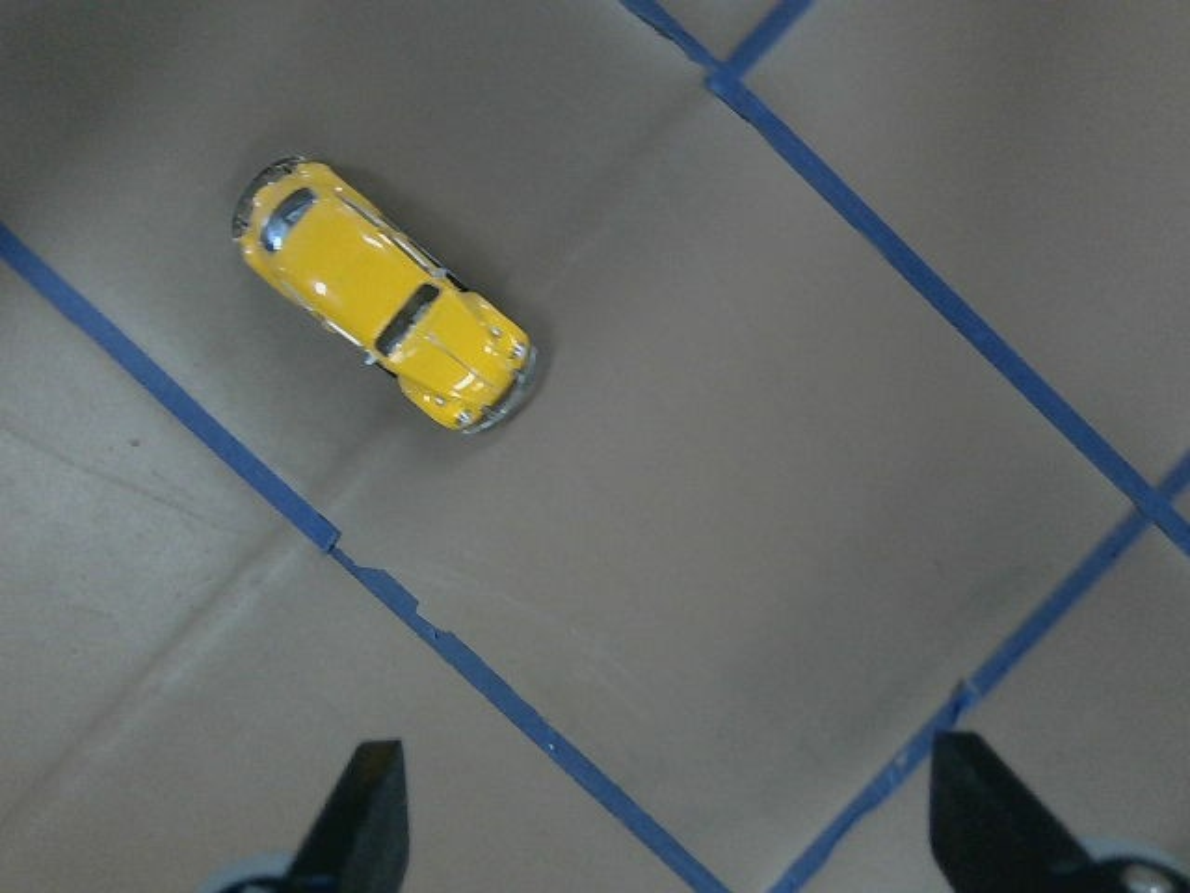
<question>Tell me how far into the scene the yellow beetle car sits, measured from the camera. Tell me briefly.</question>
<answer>305 millimetres.</answer>
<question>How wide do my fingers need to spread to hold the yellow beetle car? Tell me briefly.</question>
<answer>Maybe 43 millimetres.</answer>
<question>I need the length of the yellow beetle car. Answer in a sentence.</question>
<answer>It measures roughly 131 millimetres.</answer>
